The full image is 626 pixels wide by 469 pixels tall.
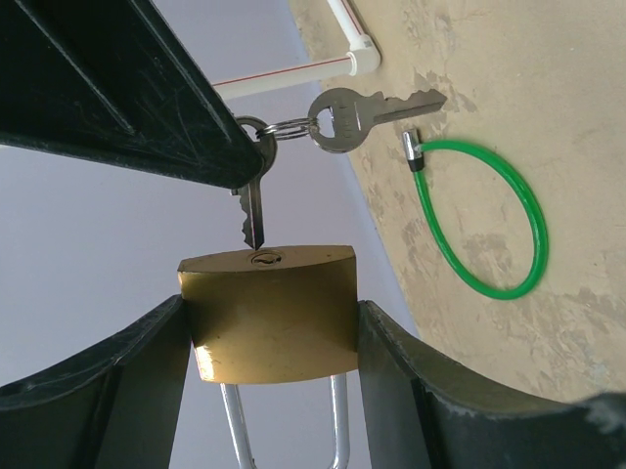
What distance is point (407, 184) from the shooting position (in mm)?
658

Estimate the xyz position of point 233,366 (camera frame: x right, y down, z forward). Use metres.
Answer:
(-0.025, 0.041, 0.128)

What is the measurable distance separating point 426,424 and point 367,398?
0.052 meters

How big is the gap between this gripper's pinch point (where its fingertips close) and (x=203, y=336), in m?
0.028

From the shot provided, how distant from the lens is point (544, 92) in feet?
1.317

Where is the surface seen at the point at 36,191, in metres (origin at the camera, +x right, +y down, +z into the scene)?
(-0.456, -0.070, 0.671)

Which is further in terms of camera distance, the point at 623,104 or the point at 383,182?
the point at 383,182

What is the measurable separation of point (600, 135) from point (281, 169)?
0.539 metres

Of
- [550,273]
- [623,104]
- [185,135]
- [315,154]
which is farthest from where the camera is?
[315,154]

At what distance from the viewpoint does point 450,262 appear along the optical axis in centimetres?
60.0

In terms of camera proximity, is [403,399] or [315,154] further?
[315,154]

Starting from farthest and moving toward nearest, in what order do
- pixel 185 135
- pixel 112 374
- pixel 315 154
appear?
1. pixel 315 154
2. pixel 185 135
3. pixel 112 374

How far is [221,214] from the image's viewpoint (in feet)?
2.476

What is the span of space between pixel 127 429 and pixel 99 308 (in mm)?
662

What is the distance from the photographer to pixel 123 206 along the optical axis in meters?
0.706

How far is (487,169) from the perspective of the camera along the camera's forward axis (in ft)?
1.628

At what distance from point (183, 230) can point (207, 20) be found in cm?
42.9

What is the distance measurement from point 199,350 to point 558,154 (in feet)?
1.319

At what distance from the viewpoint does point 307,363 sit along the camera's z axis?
129mm

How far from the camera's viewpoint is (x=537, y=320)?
49.6 cm

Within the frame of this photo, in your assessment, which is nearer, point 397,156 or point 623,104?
point 623,104

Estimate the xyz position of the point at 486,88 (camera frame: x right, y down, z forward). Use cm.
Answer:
(18.7, -15.8, 46.1)

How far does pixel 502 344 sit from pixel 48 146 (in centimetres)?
58.8

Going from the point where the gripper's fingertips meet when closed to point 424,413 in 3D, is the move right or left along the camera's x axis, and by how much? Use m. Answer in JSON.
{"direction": "right", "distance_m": 0.032}

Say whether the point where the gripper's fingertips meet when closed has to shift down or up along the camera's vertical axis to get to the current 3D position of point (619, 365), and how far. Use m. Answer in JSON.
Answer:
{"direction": "down", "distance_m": 0.103}

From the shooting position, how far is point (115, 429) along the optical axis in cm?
7.7

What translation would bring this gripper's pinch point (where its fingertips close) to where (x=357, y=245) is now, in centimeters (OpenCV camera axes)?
(9.9, -0.4, 67.0)
